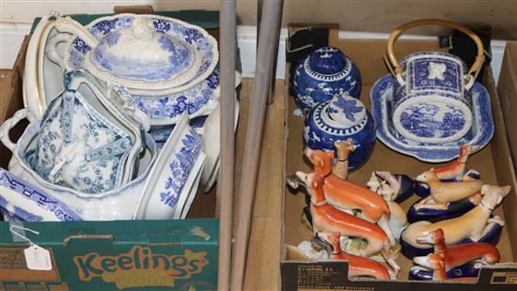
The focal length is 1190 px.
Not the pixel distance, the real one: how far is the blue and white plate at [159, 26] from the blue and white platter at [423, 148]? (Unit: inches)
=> 20.8 in
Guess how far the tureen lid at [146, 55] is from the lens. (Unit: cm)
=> 201.1 cm
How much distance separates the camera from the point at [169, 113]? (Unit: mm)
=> 2037 mm
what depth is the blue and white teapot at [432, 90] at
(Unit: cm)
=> 212.7 cm
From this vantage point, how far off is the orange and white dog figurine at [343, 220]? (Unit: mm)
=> 1974 mm
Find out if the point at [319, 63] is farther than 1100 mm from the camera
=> Yes
